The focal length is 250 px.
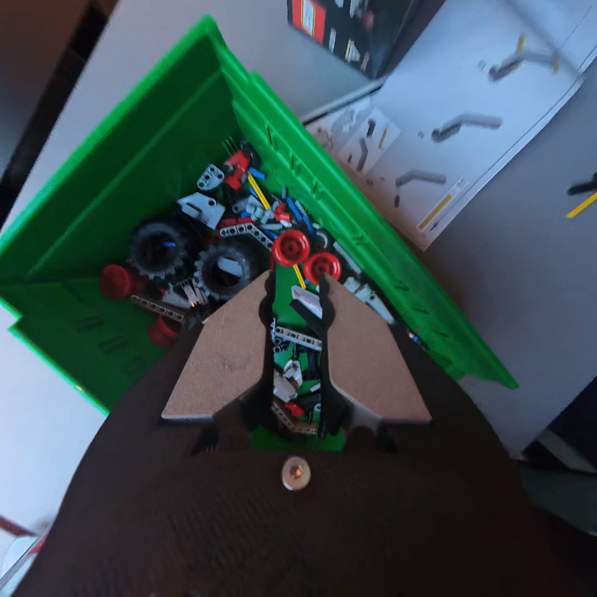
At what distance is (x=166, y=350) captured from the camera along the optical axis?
0.23m

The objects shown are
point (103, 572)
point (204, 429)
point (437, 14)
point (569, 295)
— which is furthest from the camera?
point (569, 295)

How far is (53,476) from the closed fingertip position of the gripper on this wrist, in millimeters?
380

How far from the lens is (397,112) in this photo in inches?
8.86

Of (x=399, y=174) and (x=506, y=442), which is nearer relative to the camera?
(x=399, y=174)

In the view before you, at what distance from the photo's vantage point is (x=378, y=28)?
177mm

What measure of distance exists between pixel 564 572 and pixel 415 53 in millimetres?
485

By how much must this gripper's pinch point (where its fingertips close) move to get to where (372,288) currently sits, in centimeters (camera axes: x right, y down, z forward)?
(7.2, 0.5, 9.1)

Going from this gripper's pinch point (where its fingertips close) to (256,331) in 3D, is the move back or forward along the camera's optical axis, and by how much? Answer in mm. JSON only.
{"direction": "back", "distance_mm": 61}

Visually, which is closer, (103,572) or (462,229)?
(103,572)

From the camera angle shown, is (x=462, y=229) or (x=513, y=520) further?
(x=462, y=229)

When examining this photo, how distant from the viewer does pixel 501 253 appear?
0.811 ft

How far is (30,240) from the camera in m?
0.15

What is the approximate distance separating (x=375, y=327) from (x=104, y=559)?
8.5 cm

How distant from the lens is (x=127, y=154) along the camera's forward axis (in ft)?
0.51

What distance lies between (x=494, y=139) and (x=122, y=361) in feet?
1.19

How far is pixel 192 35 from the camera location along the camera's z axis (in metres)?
0.13

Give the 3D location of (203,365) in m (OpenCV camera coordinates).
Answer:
(-0.030, 0.021, 0.078)

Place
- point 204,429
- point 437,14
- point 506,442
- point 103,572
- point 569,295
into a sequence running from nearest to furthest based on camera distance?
1. point 103,572
2. point 204,429
3. point 437,14
4. point 569,295
5. point 506,442

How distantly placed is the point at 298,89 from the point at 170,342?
25.7 centimetres

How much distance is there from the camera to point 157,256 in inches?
9.11

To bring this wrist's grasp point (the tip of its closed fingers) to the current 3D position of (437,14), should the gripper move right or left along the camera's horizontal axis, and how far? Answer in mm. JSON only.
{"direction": "right", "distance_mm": 112}

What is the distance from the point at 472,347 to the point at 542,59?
0.24 metres

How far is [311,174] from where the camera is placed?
164 millimetres

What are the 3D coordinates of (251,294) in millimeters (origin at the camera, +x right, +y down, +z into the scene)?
(-21, -2, 111)

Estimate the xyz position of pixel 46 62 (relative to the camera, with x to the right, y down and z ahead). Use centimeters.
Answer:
(-22.1, -20.8, 22.0)

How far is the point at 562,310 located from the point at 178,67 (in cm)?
38.1
